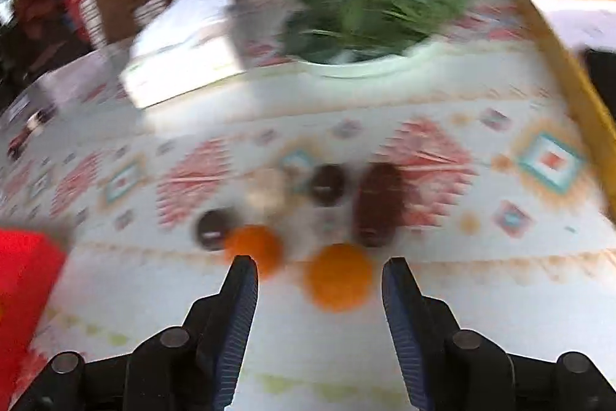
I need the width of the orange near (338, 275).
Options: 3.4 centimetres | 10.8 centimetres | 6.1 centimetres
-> 3.4 centimetres
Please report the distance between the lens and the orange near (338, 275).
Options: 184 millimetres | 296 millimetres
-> 184 millimetres
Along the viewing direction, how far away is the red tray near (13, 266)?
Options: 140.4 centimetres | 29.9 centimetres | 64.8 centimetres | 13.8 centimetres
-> 29.9 centimetres
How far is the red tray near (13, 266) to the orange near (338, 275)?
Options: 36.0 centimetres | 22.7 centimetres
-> 36.0 centimetres
